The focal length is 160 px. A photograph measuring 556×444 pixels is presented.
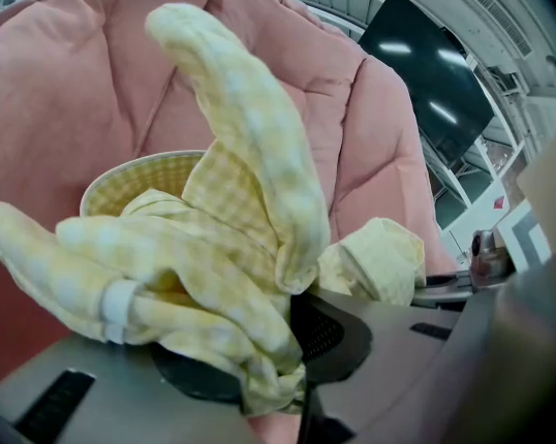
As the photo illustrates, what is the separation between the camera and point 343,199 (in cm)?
32.5

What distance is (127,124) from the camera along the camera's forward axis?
0.353 feet

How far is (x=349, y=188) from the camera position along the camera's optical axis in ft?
1.044

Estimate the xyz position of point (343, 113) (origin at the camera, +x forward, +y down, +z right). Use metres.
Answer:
(0.294, -0.241, 0.155)

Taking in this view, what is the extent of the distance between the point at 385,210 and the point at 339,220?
0.305ft

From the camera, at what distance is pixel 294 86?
241 millimetres

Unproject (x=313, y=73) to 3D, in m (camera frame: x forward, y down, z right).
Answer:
(0.228, -0.288, 0.079)

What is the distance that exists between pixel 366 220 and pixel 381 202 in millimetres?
45

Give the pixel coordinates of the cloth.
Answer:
(237,254)

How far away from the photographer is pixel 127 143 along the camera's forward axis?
0.115 metres

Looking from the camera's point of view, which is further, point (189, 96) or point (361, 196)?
point (361, 196)

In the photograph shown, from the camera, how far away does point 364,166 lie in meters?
0.298

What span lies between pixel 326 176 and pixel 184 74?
11.82 inches

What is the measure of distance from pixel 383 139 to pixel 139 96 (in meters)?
0.424

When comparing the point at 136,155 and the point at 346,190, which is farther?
the point at 346,190

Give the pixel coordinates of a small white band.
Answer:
(119,311)

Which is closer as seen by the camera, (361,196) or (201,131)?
(201,131)

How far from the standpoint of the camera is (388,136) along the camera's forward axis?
0.270 metres

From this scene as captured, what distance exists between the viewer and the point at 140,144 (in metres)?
0.134
